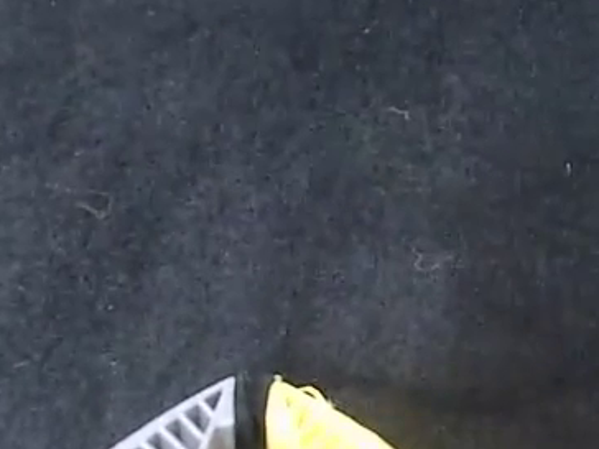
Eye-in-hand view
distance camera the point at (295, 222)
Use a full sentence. The point at (295, 222) appears at a camera distance of 13.5 cm.
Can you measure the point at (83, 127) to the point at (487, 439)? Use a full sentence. A string stretched from the point at (83, 127) to the point at (487, 439) would measure 9.1 cm.
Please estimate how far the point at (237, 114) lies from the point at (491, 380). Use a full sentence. The vector from the point at (237, 114) to the point at (491, 380) has a length of 6.6 cm.
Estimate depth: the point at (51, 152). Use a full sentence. The z-distance from the camera to the point at (51, 152) is 13.7 cm.
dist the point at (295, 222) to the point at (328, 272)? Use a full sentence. The point at (295, 222) and the point at (328, 272) sit about 1.1 cm from each other.
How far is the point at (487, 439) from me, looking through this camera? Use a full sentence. By my estimate, the point at (487, 439) is 12.8 cm from the camera.
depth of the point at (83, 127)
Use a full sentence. Looking through the camera, the point at (83, 127) is about 13.8 cm away.
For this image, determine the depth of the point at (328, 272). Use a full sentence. The point at (328, 272) has a depth from the camera of 13.3 cm.
